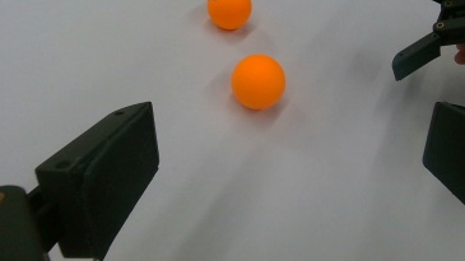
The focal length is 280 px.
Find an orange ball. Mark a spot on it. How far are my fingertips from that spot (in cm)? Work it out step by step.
Where the fingertips would meet: pixel (285, 113), depth ≈ 11.2 cm
Orange ball: pixel (257, 77), depth ≈ 19.1 cm
Forward = object depth - fingertip depth = 19.1 - 11.2 = 7.9 cm
Right of the fingertips ≈ -1.2 cm
Down from the fingertips ≈ -2.4 cm
Total distance = √(forward² + right² + down²) = √(7.9² + (-1.2)² + (-2.4)²) = 8.3 cm
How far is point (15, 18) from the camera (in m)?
0.221
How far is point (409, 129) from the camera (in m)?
0.235
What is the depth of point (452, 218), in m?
0.195
